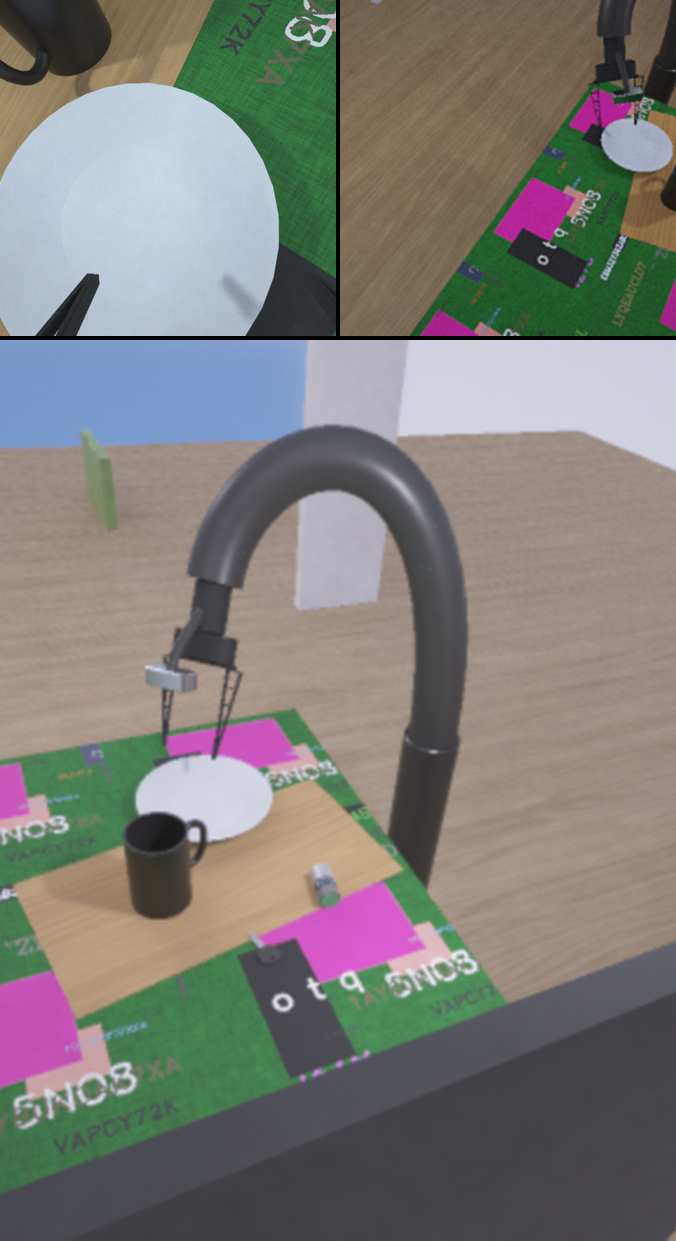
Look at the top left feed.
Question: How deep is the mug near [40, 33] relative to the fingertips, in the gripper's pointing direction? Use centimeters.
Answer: 9.3cm

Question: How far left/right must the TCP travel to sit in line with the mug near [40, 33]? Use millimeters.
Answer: left: 102mm

